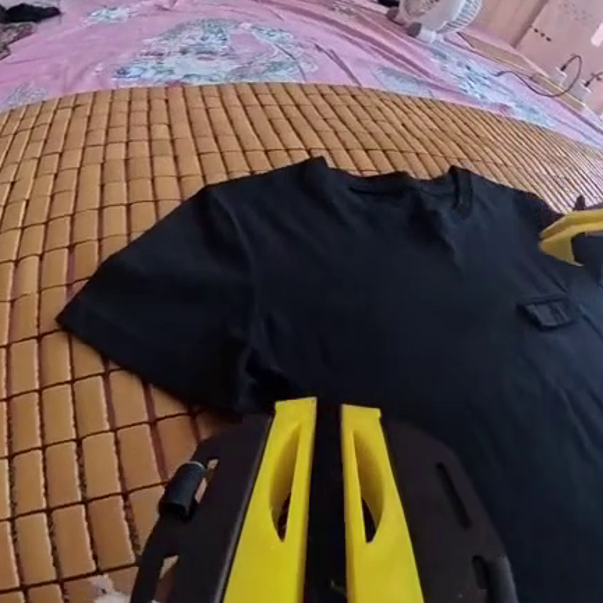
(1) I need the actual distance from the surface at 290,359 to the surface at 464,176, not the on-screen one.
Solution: approx 14.9 in
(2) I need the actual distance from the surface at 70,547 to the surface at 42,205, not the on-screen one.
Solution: approx 12.5 in
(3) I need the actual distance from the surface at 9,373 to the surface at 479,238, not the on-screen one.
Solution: approx 18.8 in
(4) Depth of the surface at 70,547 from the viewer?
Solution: 7.0 in from the camera.
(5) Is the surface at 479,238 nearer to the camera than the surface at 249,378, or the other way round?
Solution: The surface at 249,378, by the look of it.
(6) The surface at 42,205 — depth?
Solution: Estimated at 13.8 in.
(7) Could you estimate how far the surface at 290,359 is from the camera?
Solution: About 11.3 in.
